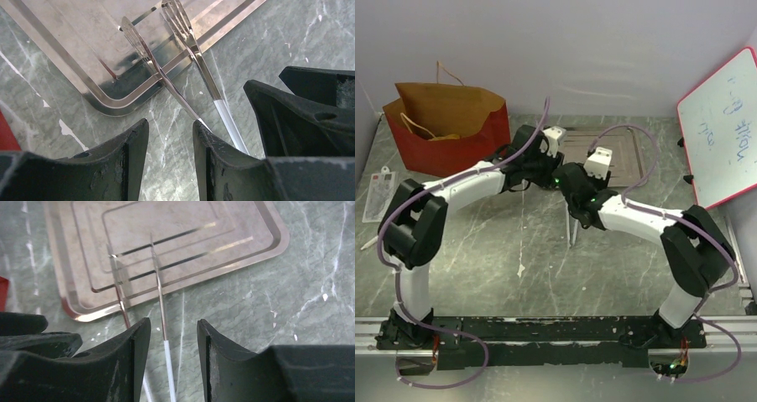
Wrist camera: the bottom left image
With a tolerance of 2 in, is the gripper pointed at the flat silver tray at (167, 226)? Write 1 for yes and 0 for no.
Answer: 1
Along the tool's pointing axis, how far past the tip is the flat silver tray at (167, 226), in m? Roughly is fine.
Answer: That'd be 0.19 m.
